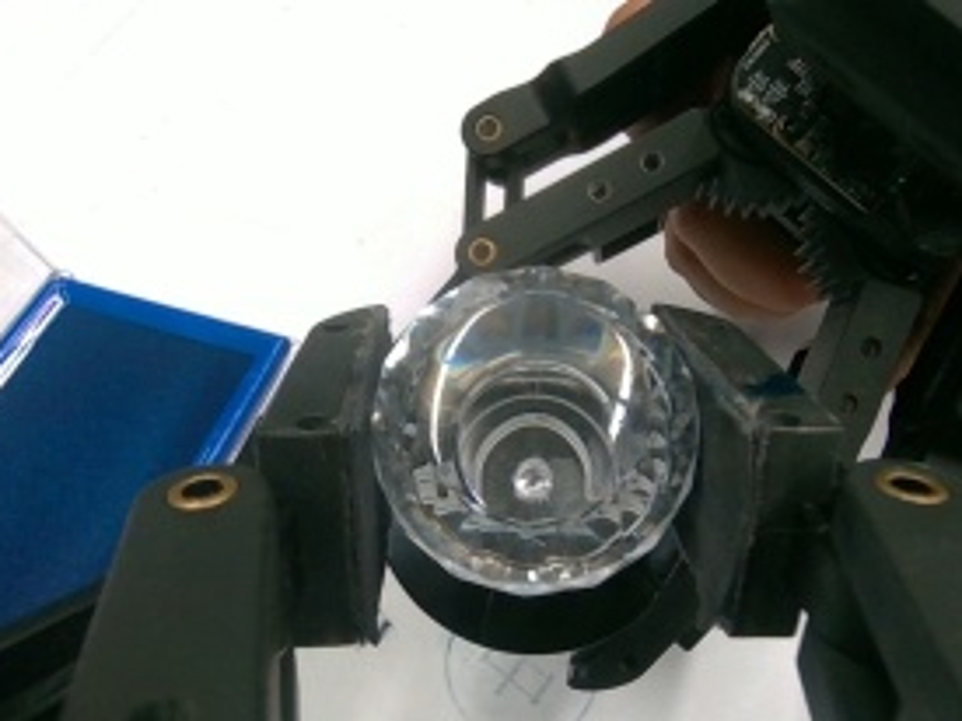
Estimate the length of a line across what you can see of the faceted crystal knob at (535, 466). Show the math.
Actual size ≈ 4.0 cm
Edges: (535, 271), (535, 593)
Apparent size = 593 − 271 = 322 px
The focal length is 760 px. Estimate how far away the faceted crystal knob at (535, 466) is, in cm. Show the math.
Depth = focal length × actual size / apparent size = 760 × 4.0 / 322 = 9.4 cm
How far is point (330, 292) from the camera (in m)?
0.26
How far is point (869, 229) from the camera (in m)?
0.13
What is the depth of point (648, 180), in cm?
13.3
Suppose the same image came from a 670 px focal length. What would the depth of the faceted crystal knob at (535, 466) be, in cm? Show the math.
Depth = focal length × actual size / apparent size = 670 × 4.0 / 322 = 8.3 cm
